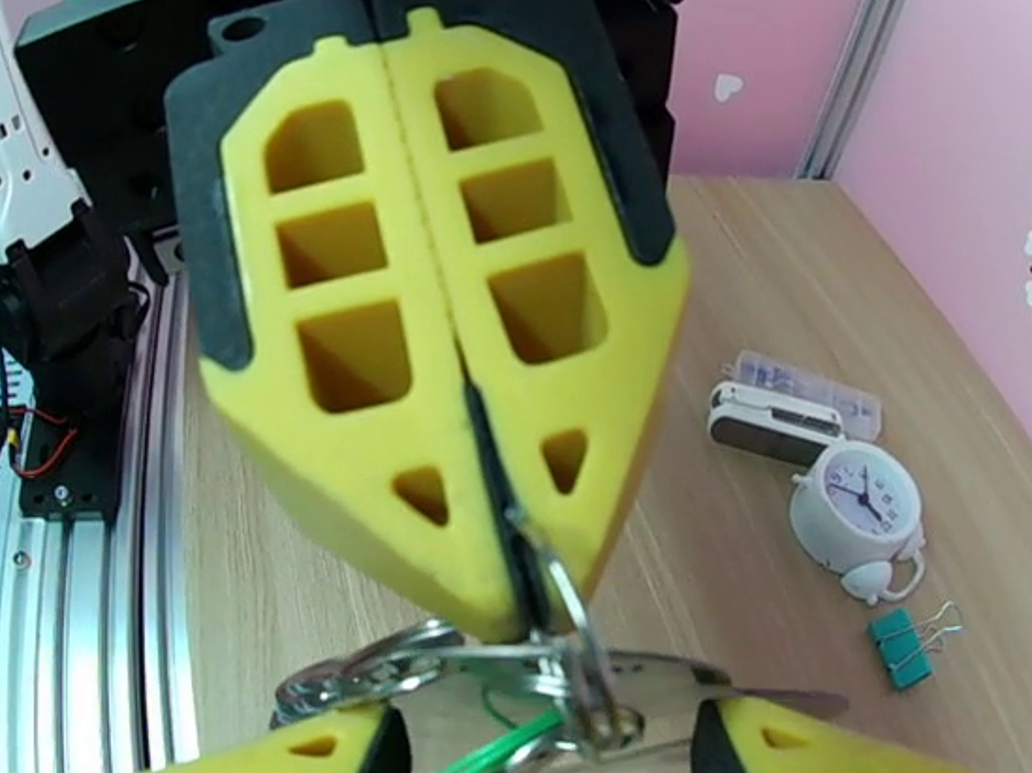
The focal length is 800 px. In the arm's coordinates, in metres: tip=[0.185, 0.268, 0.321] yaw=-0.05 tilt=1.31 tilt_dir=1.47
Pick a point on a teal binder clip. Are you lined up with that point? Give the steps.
Teal binder clip: at (903, 644)
Spot straight below the gripper: below the picture
Offset right in the picture ≈ 0.290 m
Offset up in the picture ≈ 0.161 m
Picture right, in the arm's axes = (cos(yaw), sin(yaw)) = (cos(-0.05), sin(-0.05)) = (0.999, -0.050)
Picture up, in the arm's axes = (-sin(yaw), cos(yaw)) = (0.050, 0.999)
Move = offset right * picture right + offset up * picture up = 0.290 * (0.999, -0.050) + 0.161 * (0.050, 0.999) = (0.298, 0.146) m
Goal = tip + move = (0.185, 0.268) + (0.298, 0.146) = (0.483, 0.414) m
Length of the move = sqrt(0.298^2 + 0.146^2) = 0.332 m
Lined up (within 0.02 m)? 0.332 >= 0.02, so no
